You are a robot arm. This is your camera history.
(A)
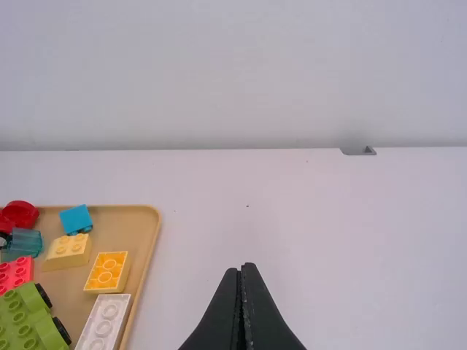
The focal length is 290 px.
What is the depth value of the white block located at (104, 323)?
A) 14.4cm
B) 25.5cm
B
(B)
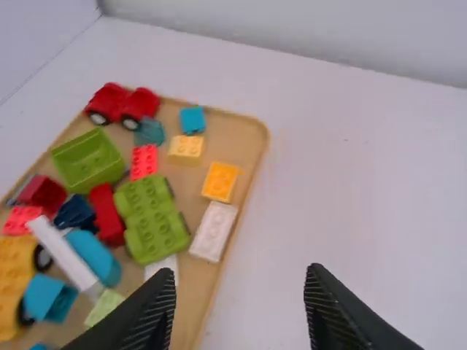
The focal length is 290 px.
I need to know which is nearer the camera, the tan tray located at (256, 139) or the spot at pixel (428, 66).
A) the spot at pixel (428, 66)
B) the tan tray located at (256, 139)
B
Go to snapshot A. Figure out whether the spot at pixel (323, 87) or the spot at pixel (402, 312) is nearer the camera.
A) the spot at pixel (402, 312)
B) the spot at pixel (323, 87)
A
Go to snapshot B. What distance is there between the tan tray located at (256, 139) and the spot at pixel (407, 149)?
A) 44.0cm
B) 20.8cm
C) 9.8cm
B
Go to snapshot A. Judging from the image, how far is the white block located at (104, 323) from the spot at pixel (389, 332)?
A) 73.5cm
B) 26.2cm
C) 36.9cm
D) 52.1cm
B
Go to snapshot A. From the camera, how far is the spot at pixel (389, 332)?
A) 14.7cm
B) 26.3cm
B
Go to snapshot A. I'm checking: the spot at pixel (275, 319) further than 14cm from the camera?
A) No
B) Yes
A
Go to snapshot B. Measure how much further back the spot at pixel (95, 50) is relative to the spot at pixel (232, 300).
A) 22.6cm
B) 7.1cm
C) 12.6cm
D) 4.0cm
A
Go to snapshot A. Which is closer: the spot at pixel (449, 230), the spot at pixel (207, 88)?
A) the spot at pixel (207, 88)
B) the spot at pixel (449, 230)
B
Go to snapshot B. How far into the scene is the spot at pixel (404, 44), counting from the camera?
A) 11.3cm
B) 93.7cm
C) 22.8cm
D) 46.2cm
D
